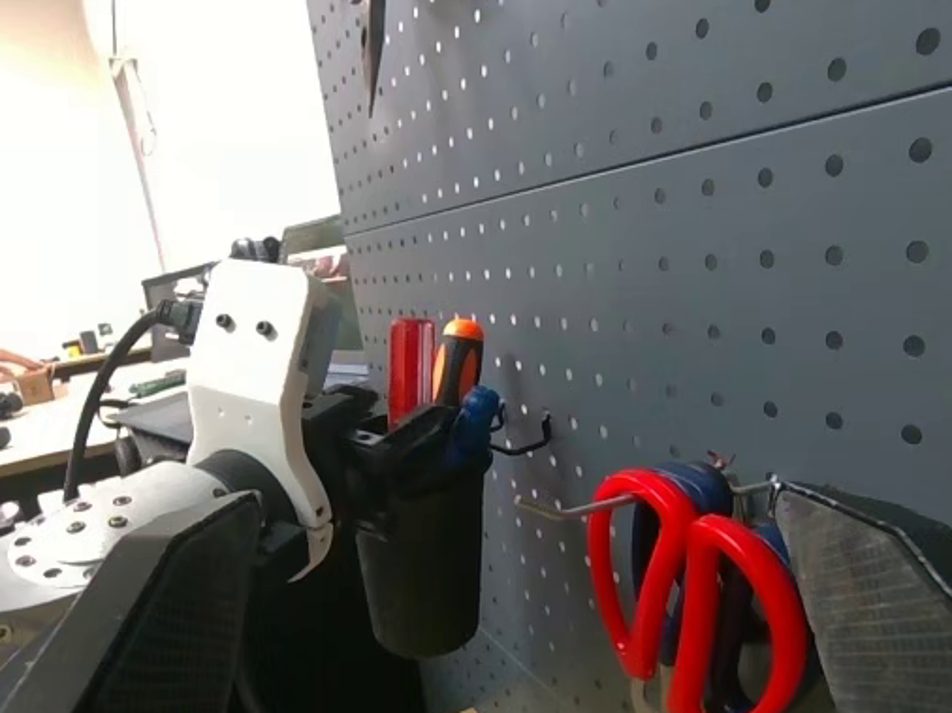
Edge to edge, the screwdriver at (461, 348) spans 2 centimetres.
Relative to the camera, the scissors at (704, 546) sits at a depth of 24 centimetres.
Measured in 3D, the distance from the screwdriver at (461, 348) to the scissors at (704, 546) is 16 centimetres.
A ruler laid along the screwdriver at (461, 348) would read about 4 centimetres.
